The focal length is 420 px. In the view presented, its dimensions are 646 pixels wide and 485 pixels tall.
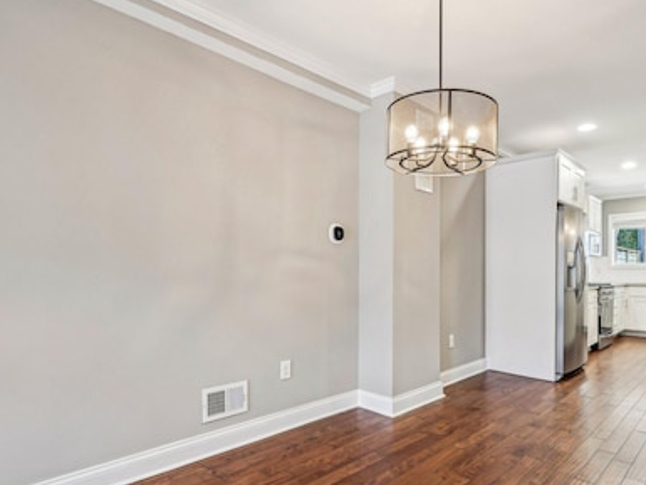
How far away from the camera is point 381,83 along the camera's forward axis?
11.4ft

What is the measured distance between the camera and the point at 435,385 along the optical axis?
146 inches

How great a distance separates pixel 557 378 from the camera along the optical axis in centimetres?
417

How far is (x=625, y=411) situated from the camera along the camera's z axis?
3195 millimetres

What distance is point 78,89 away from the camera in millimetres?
2373

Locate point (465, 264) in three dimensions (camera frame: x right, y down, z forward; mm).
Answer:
(1616, 254, 4588)

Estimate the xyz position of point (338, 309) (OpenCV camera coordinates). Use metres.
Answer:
(0.14, 0.56, 3.47)

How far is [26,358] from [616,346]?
285 inches

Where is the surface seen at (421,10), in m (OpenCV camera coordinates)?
(0.60, -1.35, 2.52)

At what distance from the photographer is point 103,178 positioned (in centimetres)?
241

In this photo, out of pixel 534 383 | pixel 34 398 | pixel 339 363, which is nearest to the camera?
pixel 34 398

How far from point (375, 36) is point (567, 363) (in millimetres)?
3797

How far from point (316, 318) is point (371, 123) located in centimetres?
169

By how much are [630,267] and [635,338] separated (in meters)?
1.44

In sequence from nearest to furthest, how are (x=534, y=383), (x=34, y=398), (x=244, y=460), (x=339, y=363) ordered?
(x=34, y=398)
(x=244, y=460)
(x=339, y=363)
(x=534, y=383)

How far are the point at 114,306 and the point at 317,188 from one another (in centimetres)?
164

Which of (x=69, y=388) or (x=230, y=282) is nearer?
(x=69, y=388)

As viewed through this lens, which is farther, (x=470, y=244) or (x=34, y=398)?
(x=470, y=244)

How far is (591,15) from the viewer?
8.03 ft

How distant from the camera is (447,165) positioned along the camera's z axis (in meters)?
2.24

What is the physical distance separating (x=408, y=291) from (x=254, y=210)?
4.70 ft

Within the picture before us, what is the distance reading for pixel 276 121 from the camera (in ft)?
10.4
